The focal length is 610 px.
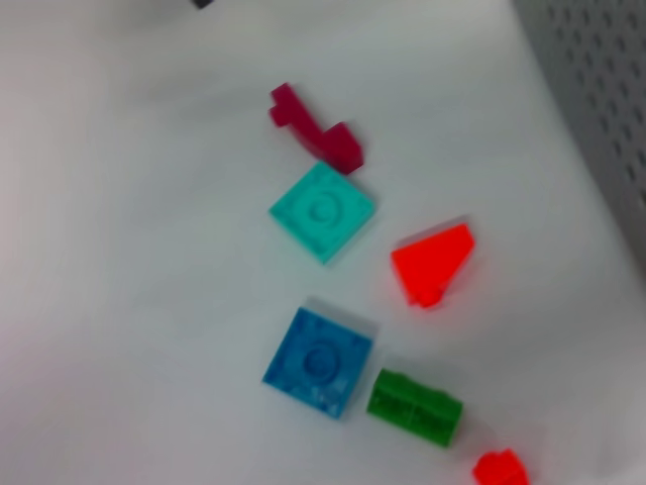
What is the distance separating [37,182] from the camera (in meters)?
0.280

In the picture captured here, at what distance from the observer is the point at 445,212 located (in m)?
0.255

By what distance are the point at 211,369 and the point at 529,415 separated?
0.120m

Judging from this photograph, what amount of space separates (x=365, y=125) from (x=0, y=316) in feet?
0.575

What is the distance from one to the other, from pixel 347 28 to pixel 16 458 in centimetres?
23.3

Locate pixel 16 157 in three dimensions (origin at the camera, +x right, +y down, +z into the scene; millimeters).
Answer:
(-145, -41, 286)

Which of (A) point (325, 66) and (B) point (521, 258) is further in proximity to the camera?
(A) point (325, 66)

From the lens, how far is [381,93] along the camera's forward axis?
11.00 inches

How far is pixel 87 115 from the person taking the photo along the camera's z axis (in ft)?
0.954

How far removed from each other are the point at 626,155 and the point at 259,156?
0.147 m

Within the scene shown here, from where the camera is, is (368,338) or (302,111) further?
(302,111)

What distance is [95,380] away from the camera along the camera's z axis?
0.797 feet

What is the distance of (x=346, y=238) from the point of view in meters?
0.247

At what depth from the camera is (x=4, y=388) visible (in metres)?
0.245

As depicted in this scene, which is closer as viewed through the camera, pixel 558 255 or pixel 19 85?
pixel 558 255

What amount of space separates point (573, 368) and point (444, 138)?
108 millimetres

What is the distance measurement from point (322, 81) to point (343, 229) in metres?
0.080

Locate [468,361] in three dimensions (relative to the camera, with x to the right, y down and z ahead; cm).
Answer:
(5.3, 4.4, 23.2)

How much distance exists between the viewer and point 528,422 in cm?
22.2

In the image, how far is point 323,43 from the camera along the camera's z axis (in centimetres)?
29.3

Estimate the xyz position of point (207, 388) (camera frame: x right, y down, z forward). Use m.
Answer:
(-0.047, 0.055, 0.237)
